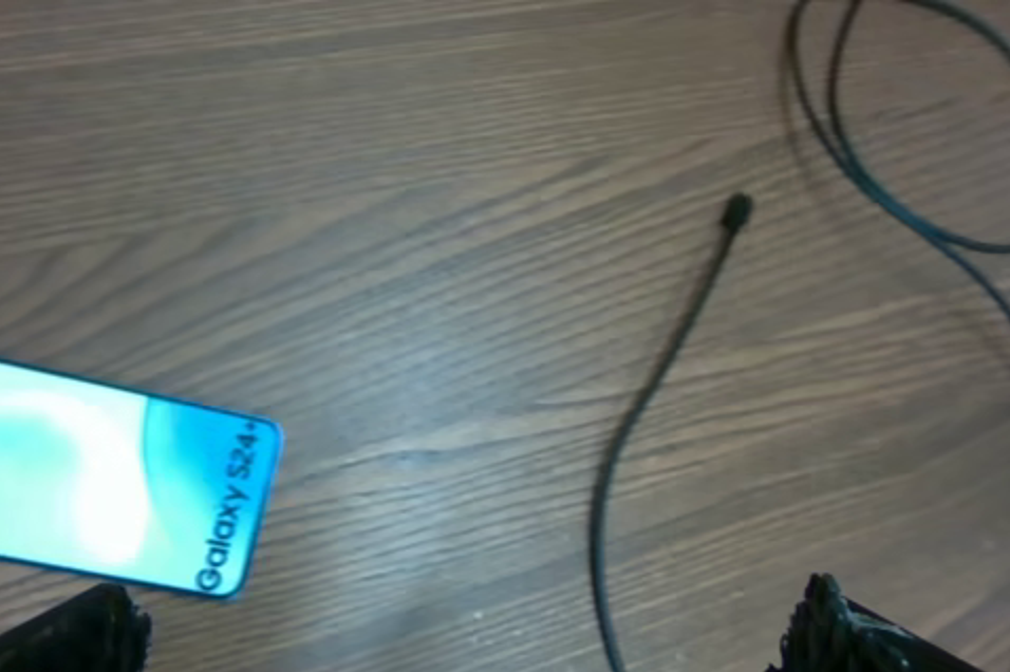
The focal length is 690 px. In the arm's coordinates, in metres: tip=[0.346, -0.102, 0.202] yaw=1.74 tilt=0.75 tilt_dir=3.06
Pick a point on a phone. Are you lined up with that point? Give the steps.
Phone: pixel (5, 461)
Where the gripper would land if it went straight down: (358, 585)
Gap right in the image ≈ -0.140 m
Gap up in the image ≈ 0.045 m
Image right, in the arm's axes = (cos(yaw), sin(yaw)) = (cos(1.74), sin(1.74)) = (-0.168, 0.986)
Image up, in the arm's axes = (-sin(yaw), cos(yaw)) = (-0.986, -0.168)
Move = gap right * image right + gap up * image up = -0.140 * (-0.168, 0.986) + 0.045 * (-0.986, -0.168) = (-0.021, -0.146) m
Goal = tip + move = (0.346, -0.102) + (-0.021, -0.146) = (0.325, -0.248) m
Length of the move = sqrt((-0.021)^2 + (-0.146)^2) = 0.148 m
Lined up (within 0.02 m)? 0.148 >= 0.02, so no
